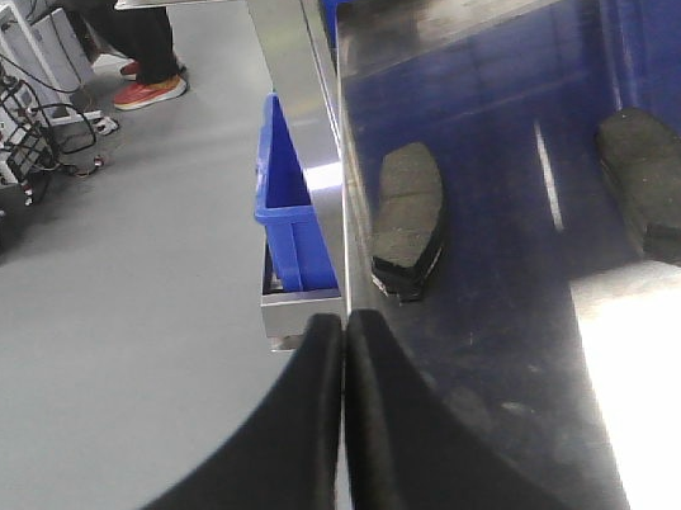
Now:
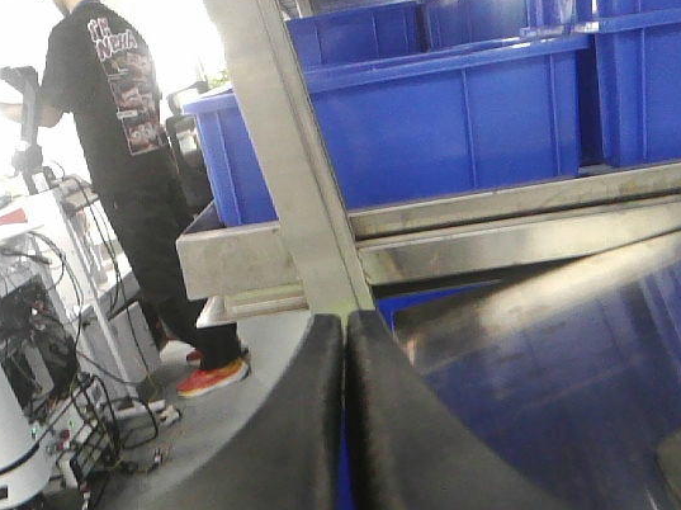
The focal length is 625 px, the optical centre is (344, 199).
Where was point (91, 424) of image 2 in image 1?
[25, 127]
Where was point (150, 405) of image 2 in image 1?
[86, 114]
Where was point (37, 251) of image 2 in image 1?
out of view
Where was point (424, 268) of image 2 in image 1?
out of view
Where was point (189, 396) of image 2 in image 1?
[126, 108]
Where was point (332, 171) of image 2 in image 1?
out of view
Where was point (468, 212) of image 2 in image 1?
out of view
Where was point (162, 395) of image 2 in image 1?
[97, 105]
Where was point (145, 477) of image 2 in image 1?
[86, 179]
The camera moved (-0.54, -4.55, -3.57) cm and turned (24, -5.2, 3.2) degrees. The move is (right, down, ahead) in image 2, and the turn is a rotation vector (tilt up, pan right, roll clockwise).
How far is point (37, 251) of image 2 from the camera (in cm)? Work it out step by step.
Same point in image 1: out of view, so can't triangulate
Depth by eye ≈ 185.9 cm
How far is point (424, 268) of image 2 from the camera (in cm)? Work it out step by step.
Same point in image 1: out of view, so can't triangulate
Depth by eye ≈ 64.6 cm
